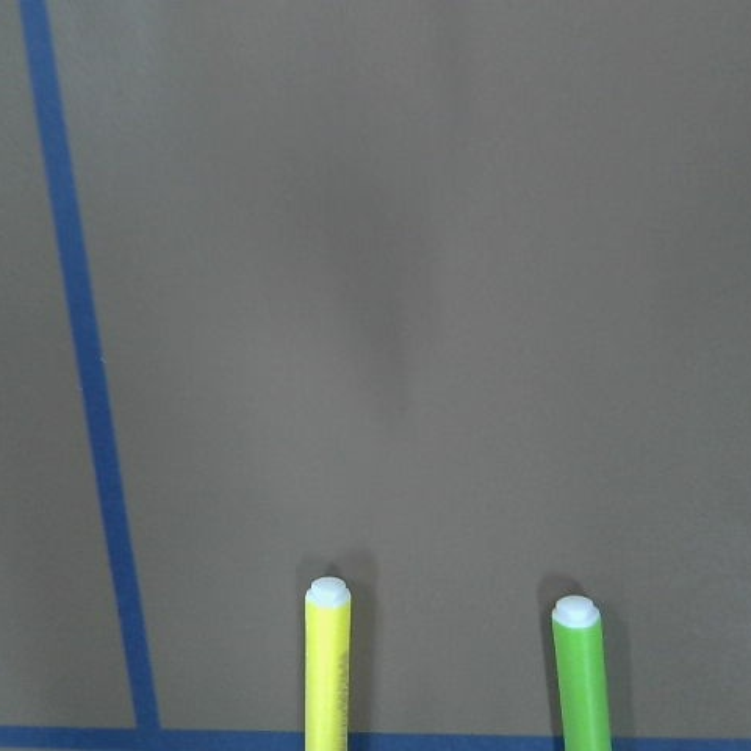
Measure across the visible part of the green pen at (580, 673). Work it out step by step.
Physical size: about 1.6 cm
Opposite edges: (559, 675), (604, 672)
Apparent size = sqrt((604 - 559)^2 + (675 - 672)^2) = 45 px
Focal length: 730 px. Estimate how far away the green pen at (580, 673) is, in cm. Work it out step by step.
Depth = focal length * physical size / apparent size = 730 * 1.6 / 45 = 26.0 cm
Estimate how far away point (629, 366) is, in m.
0.255
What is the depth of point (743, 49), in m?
0.235
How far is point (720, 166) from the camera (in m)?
0.241
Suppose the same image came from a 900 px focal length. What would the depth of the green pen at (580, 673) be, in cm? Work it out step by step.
Depth = focal length * physical size / apparent size = 900 * 1.6 / 45 = 32.0 cm
